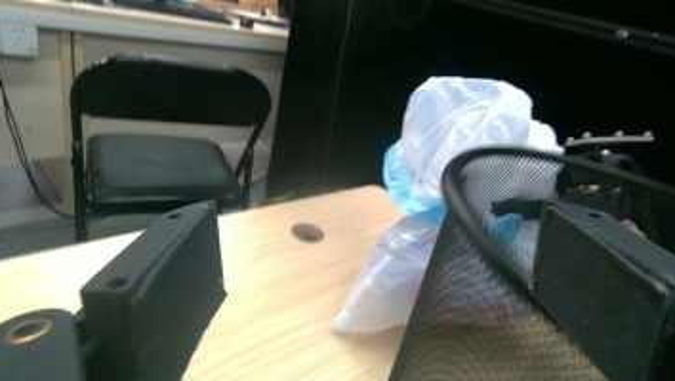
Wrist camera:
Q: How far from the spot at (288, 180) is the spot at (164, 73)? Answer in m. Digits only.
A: 0.979
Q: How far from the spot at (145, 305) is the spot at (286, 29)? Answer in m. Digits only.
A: 1.990
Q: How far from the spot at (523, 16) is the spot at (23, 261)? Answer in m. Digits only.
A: 1.344
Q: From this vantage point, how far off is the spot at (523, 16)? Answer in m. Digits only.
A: 1.243
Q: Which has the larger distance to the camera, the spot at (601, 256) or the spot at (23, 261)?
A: spot at (23, 261)
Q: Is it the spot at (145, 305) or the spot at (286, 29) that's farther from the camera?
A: spot at (286, 29)
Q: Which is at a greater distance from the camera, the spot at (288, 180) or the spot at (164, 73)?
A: spot at (288, 180)
